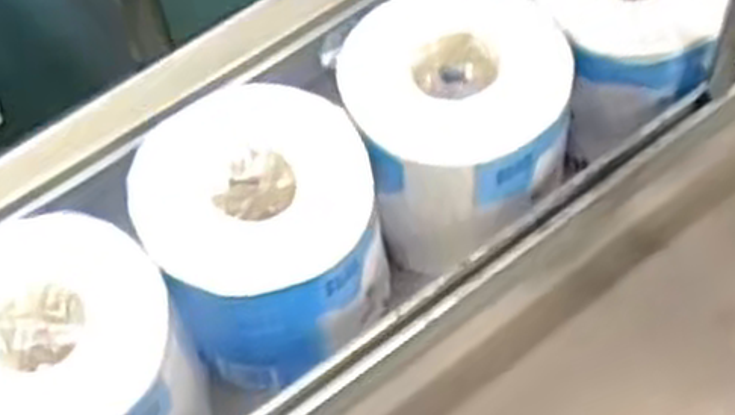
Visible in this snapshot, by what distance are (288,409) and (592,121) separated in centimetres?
22.1

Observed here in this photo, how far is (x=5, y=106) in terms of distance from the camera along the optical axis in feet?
6.61

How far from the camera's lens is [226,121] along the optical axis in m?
0.58

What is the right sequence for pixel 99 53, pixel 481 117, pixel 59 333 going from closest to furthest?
1. pixel 59 333
2. pixel 481 117
3. pixel 99 53

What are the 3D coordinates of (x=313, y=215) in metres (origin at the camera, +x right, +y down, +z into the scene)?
(-0.024, 0.004, 0.549)

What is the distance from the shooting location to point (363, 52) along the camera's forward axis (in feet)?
1.95

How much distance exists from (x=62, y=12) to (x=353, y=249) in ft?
4.94

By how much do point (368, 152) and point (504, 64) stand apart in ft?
0.27

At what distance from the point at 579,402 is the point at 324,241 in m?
0.16

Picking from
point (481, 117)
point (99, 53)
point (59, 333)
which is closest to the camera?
point (59, 333)

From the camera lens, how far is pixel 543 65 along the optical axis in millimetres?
584

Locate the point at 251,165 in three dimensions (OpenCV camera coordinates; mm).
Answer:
(-54, -19, 565)

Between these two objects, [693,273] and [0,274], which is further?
[693,273]

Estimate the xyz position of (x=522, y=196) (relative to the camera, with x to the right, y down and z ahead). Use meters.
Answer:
(0.077, -0.006, 0.596)

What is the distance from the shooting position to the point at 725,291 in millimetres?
625

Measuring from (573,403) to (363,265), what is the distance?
127 mm

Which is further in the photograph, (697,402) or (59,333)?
(697,402)

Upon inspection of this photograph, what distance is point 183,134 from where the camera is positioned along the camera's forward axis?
1.882ft

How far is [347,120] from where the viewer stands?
0.57 meters

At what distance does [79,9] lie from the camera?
1913mm

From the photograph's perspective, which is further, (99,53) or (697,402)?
(99,53)

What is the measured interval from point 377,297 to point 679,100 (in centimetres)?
18.5

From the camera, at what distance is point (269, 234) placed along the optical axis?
0.55 m
